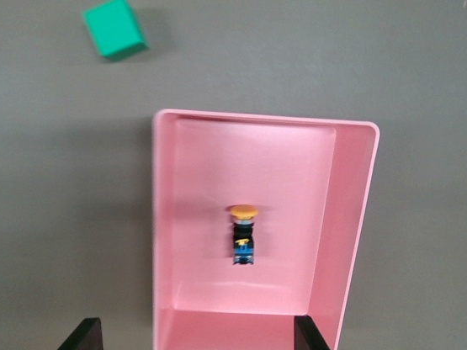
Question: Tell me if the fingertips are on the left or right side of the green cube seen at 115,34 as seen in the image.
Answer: right

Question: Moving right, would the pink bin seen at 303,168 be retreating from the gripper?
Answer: Yes

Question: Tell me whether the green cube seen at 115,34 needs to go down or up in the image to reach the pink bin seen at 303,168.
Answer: down

